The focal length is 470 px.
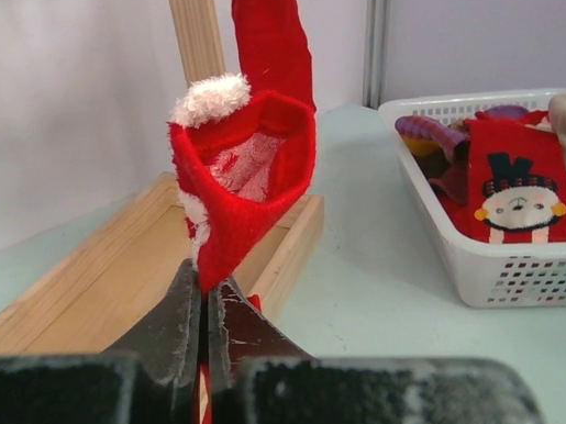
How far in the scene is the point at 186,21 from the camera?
1.618ft

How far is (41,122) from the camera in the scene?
0.575 meters

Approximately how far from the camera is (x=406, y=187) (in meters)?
0.698

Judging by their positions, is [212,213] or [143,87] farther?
[143,87]

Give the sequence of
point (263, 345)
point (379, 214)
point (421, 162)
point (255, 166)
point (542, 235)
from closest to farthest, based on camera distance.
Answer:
1. point (263, 345)
2. point (255, 166)
3. point (542, 235)
4. point (421, 162)
5. point (379, 214)

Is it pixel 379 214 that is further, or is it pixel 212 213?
pixel 379 214

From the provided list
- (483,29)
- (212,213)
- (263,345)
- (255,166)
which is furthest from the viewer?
(483,29)

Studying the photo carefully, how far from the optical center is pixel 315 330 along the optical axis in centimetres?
47.9

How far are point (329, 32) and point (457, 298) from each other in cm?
54.9

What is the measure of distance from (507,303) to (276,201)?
0.438 meters

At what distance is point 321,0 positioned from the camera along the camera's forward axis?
2.702 feet

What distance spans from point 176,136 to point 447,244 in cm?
39.2

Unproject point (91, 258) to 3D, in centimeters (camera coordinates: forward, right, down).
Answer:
(53.0, -22.5, 5.5)

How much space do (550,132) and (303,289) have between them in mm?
293

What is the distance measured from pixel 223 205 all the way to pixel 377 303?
425mm

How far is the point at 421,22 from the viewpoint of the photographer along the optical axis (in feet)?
2.860

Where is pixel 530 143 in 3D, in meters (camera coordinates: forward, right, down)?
(0.498, 0.237, -0.067)

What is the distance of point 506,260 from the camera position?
1.415ft

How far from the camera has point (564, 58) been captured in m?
0.741

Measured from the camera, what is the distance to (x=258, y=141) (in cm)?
14.3

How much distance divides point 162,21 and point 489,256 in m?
0.504

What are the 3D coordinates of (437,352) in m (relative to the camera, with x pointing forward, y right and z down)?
(0.455, 0.139, 0.128)

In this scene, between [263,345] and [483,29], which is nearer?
[263,345]
